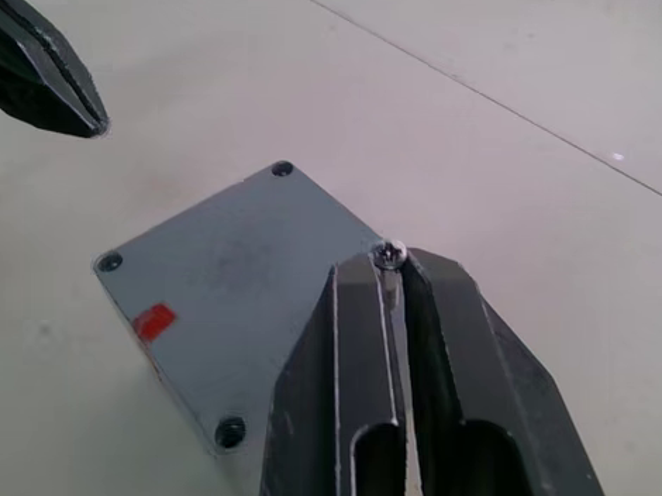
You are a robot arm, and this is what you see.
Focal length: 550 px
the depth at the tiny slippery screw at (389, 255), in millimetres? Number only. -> 101
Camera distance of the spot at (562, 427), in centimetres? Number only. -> 6
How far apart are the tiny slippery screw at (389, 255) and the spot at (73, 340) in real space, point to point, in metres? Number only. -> 0.15
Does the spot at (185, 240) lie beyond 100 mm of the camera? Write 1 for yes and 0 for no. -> 1
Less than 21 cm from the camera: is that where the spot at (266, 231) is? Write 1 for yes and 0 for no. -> 1
